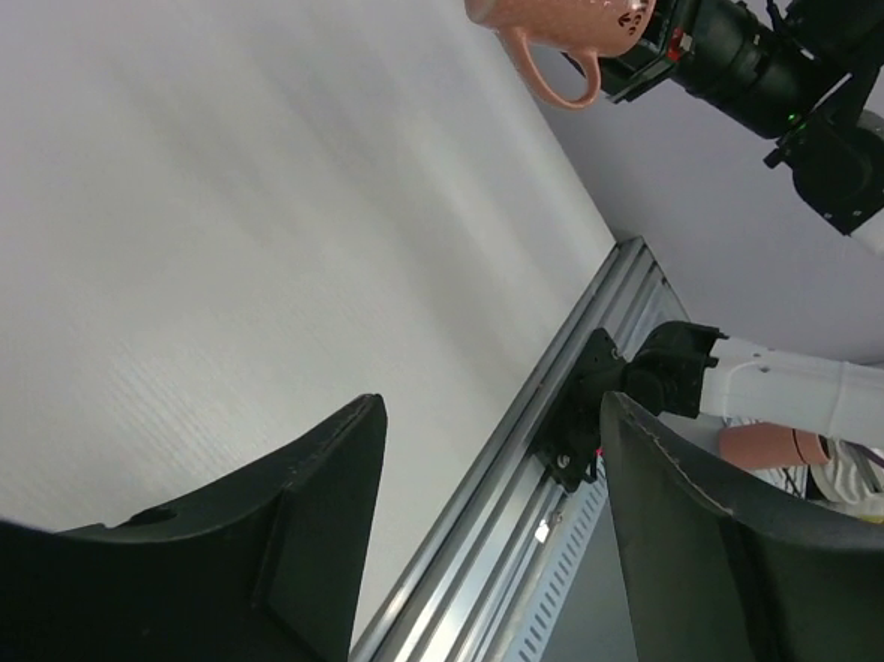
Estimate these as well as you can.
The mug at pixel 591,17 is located 0.251 m from the end effector's fingertips.
